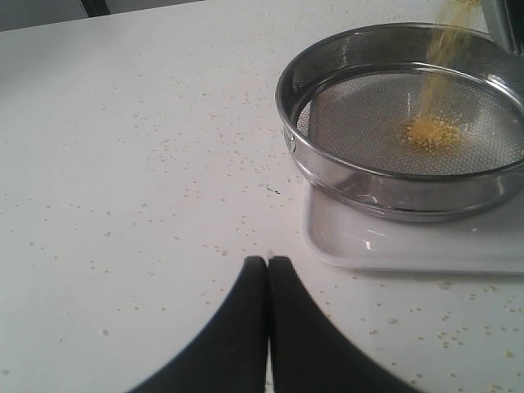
Turn this picture through a full turn: is the sieve then on the left or right of it?
right
If the arm reached for the image centre instead of the sieve, which way would it need to shift to reach the sieve, right or left?
right
After exchanging the two side halves of this picture, would the right half contain the part of the white tray at (485, 243)?
no
